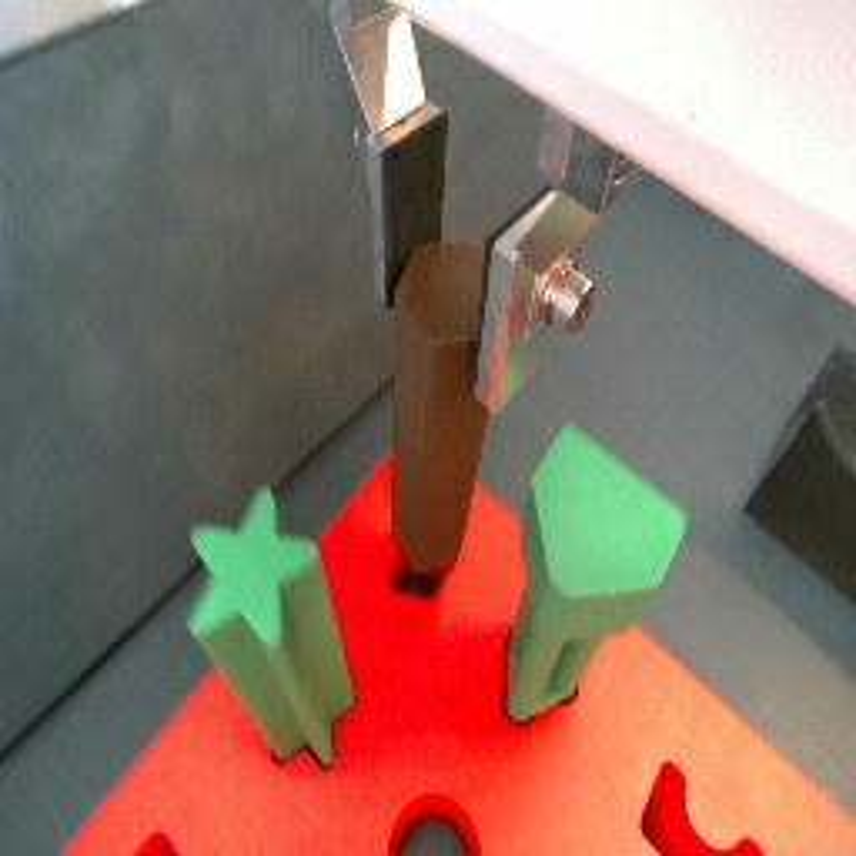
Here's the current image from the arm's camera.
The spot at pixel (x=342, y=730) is five centimetres above the work surface.
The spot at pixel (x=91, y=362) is eight centimetres above the work surface.
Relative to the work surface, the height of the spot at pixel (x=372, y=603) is five centimetres.
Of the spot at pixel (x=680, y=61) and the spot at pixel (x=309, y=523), the spot at pixel (x=680, y=61) is higher.
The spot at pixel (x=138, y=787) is five centimetres above the work surface.
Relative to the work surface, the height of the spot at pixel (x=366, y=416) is zero centimetres.
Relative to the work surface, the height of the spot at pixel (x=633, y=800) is five centimetres.
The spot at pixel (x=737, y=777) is five centimetres above the work surface.
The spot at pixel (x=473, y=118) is seven centimetres above the work surface.
